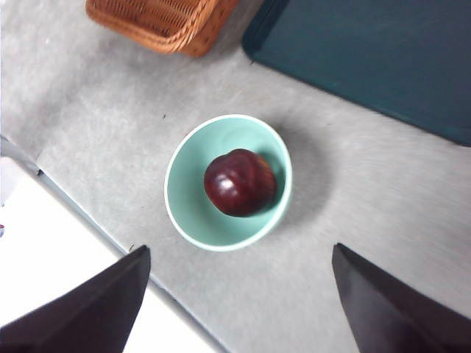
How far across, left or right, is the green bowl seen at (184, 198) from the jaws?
Best guess: 53 millimetres left.
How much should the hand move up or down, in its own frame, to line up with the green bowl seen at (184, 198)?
You'd move 58 millimetres down.
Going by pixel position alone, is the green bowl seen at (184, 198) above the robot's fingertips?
Yes.
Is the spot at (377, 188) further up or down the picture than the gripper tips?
The spot at (377, 188) is further up in the picture.
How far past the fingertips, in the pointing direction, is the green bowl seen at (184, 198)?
It's 174 millimetres.
